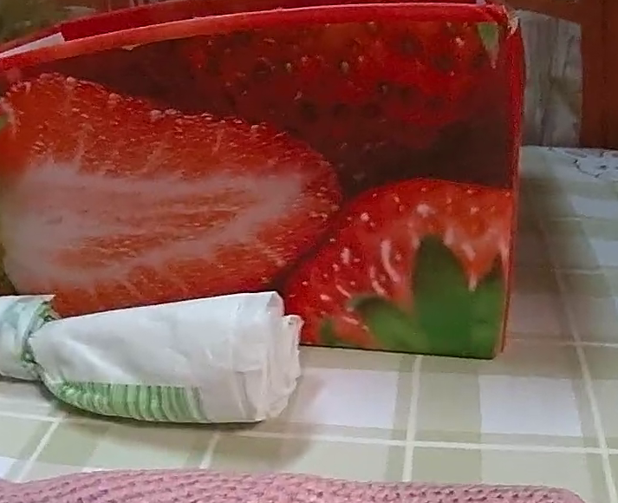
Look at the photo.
When you look at this picture and think about how far things are from the camera, which would you say is nearer, the spot at (536, 18) or the spot at (232, 97)? Reply in plain English.
=> Between the spot at (232, 97) and the spot at (536, 18), the nearer to the camera turns out to be the spot at (232, 97).
From where this photo was taken, how far away is the spot at (419, 281), in mm? Reply in plain English.
=> The spot at (419, 281) is at a depth of 229 mm.
Which of the spot at (63, 151) and the spot at (419, 453) is the camera farther from? Reply in plain English.
=> Of the two, the spot at (63, 151) and the spot at (419, 453), the farther is the spot at (63, 151).
Need depth of the spot at (497, 388) from the camera. (Unit: mm) Reply in plain English.
=> Measured from the camera, the spot at (497, 388) is 223 mm away.
